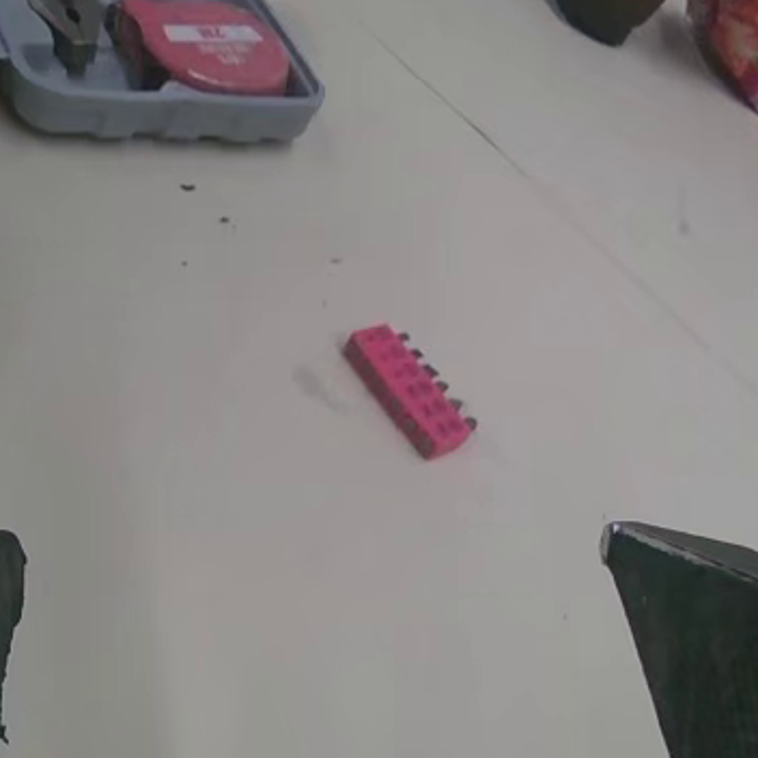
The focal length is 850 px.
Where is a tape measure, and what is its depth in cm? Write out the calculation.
Location: (201, 44)
Opposite edges: (115, 40), (285, 50)
Span in pixels = sqrt((285 - 115)^2 + (50 - 40)^2) = 170 px
Real span: about 6.2 cm
Distance from the camera = focal length * real span / span in pixels = 850 * 6.2 / 170 = 31.0 cm
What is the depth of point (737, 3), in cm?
54.2
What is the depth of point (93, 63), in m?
0.29
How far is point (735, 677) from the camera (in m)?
0.07
